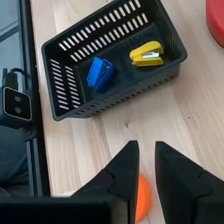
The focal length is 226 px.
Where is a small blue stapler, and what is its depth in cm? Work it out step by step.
Location: (101, 72)
Endpoints: (93, 87), (106, 60)
Apparent size = √((106 - 93)² + (87 - 60)²) = 30 px
Physical size ≈ 3.8 cm
Depth = focal length × physical size / apparent size = 226 × 3.8 / 30 = 28.6 cm
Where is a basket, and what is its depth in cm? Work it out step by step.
Location: (65, 92)
Endpoints: (48, 86), (172, 23)
Apparent size = √((172 - 48)² + (86 - 23)²) = 139 px
Physical size ≈ 15.6 cm
Depth = focal length × physical size / apparent size = 226 × 15.6 / 139 = 25.4 cm
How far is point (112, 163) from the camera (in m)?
0.08
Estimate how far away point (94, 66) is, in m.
0.28
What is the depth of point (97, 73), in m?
0.28
